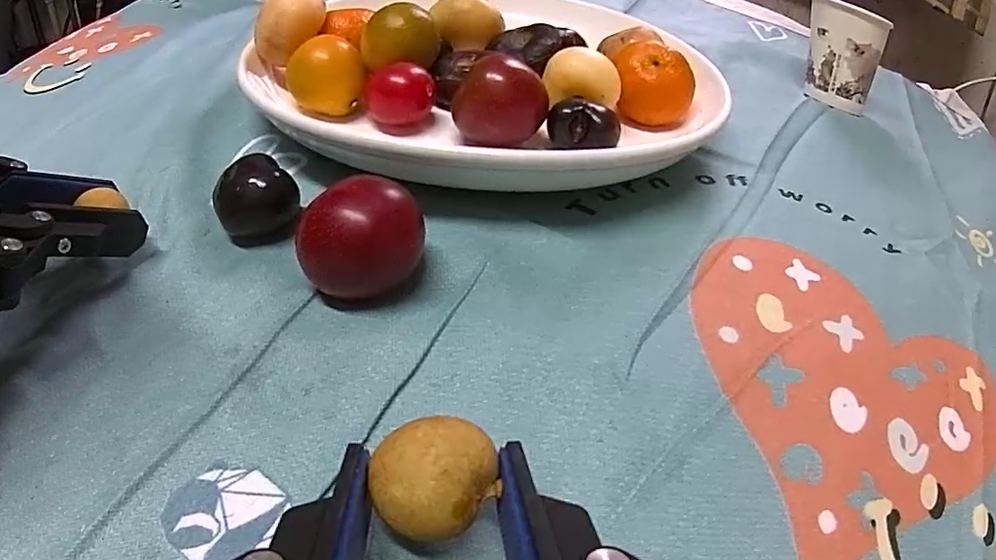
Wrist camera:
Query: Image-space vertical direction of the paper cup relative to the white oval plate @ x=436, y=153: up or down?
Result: Up.
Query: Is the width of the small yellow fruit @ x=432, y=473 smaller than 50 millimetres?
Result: Yes.
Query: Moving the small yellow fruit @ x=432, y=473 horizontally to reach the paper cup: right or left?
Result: Right.
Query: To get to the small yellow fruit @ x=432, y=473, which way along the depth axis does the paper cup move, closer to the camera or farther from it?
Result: Closer.
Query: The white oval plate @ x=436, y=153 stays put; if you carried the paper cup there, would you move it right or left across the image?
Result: Left.
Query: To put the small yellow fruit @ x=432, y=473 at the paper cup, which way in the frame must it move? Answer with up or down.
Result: Up.
